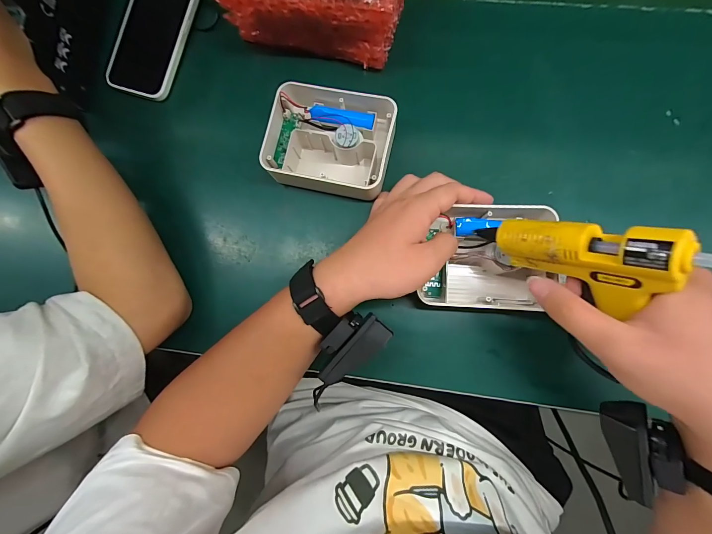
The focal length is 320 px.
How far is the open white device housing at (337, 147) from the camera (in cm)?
34.3
